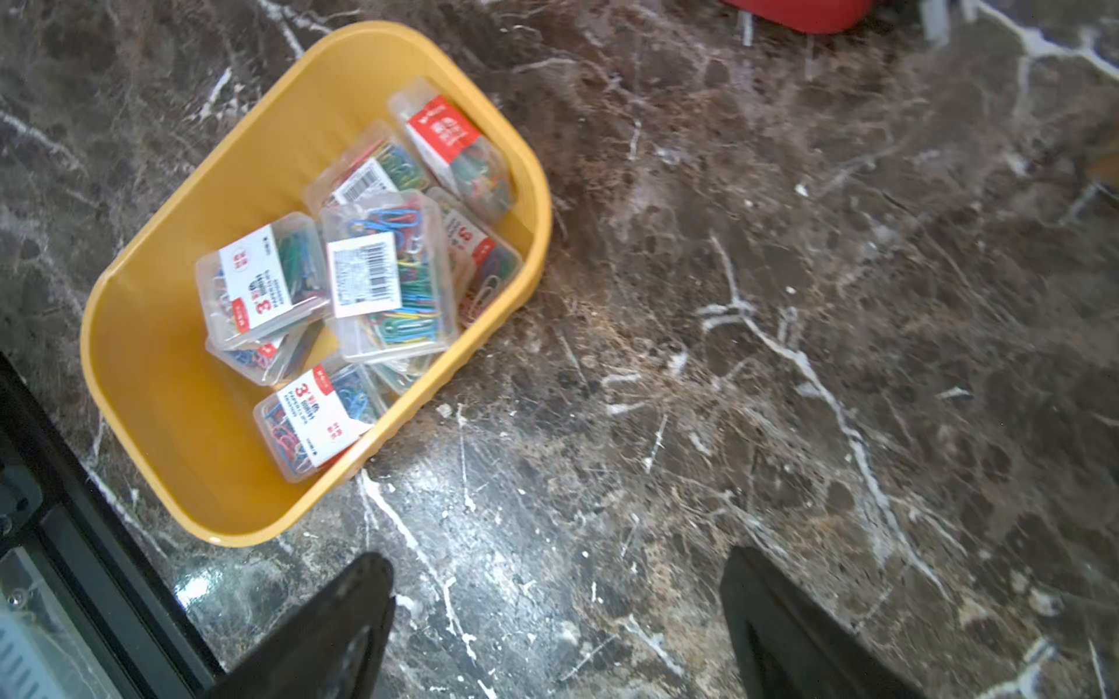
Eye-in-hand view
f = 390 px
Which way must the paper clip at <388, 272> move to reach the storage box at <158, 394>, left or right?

left

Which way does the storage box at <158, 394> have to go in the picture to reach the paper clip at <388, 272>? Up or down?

up

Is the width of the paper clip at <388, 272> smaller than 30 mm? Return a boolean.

False

